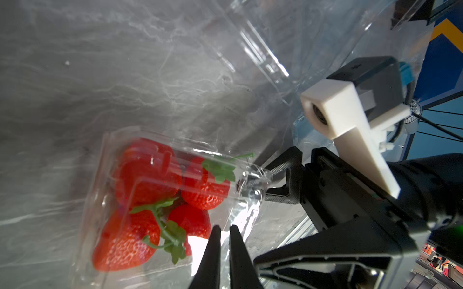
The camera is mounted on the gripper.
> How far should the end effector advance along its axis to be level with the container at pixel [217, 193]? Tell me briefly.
Around 3.4 cm forward.
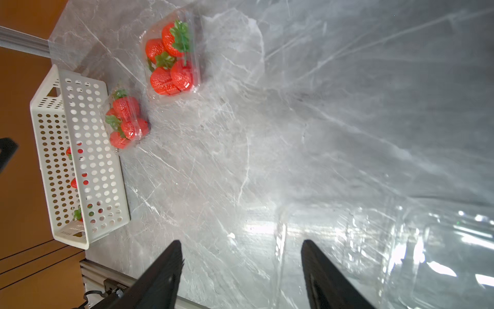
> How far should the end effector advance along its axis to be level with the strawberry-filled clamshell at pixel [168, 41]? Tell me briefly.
Around 20.2 cm forward.
